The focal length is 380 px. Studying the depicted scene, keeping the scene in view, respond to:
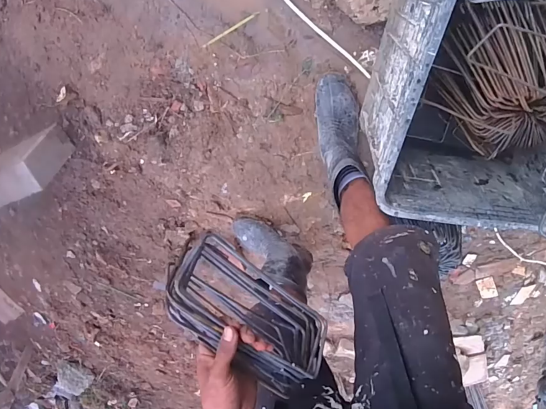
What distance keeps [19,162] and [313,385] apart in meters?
0.86

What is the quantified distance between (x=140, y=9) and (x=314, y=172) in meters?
0.62

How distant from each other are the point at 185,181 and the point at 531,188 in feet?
3.00

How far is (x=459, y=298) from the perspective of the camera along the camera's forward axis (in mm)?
1350

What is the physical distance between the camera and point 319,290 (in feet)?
4.38

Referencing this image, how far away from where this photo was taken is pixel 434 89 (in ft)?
2.30

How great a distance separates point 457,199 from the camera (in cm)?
67.2

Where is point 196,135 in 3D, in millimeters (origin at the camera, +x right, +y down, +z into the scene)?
(-216, -186, 1033)

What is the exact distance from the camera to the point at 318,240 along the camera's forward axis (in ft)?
3.82

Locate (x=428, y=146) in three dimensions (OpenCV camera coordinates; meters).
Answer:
(0.369, -0.139, 0.851)

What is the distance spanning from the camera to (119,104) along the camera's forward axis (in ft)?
3.16

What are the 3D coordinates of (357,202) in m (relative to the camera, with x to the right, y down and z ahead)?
(0.160, -0.003, 0.710)

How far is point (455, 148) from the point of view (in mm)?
871

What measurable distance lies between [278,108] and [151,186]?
46.8 cm

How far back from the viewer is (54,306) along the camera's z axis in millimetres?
1737

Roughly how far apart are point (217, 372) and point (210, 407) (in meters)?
0.05

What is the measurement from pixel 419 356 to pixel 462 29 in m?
0.57

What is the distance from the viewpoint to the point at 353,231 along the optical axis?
673mm
